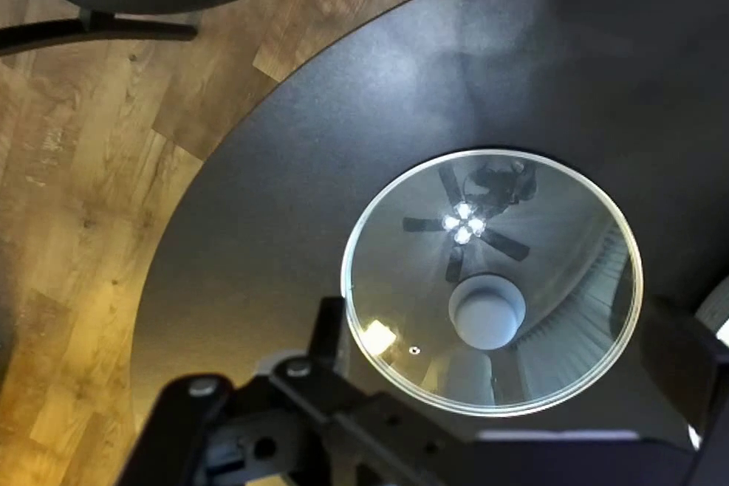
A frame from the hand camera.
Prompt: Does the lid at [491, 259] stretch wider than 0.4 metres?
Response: No.

